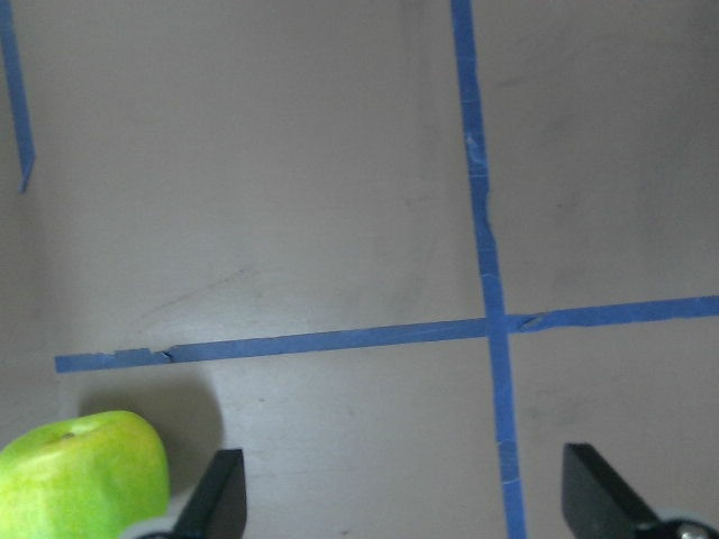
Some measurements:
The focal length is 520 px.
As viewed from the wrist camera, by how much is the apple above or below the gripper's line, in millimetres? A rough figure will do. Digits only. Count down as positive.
44
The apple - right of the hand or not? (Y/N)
N.
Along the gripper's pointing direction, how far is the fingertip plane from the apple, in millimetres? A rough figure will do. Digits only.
70
